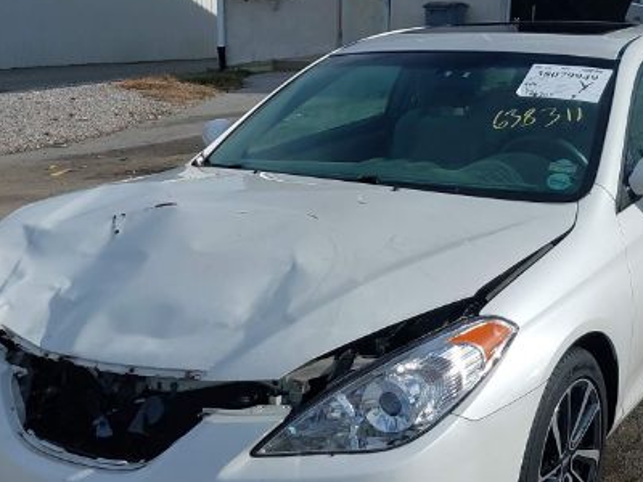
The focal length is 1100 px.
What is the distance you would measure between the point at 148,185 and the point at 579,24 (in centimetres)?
204

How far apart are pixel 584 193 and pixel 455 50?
1.13m

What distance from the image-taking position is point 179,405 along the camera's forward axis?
289cm

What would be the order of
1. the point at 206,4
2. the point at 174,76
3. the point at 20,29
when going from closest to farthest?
the point at 174,76 < the point at 20,29 < the point at 206,4

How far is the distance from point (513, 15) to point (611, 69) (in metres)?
15.2

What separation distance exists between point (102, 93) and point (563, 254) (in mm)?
12981

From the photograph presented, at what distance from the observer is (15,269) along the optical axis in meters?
3.56

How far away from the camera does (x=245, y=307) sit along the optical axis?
3.03 metres

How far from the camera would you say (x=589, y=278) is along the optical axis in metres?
3.36

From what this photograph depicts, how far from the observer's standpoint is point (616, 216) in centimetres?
369

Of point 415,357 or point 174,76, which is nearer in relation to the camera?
point 415,357

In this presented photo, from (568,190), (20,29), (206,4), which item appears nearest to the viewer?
(568,190)

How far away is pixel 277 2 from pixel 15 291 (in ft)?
53.3

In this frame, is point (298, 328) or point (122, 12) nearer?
point (298, 328)

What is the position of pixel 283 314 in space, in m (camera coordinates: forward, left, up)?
(2.99, 0.10, -0.20)

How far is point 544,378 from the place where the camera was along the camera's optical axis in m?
3.05

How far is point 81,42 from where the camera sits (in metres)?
26.9

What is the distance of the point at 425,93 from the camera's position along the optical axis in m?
4.44

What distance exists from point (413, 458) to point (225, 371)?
0.53 meters

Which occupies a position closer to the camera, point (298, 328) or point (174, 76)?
point (298, 328)

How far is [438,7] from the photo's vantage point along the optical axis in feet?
56.9

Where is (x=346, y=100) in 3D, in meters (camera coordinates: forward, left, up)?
(4.67, -0.11, 0.59)

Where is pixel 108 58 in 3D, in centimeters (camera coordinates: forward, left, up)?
(2790, 516, 442)
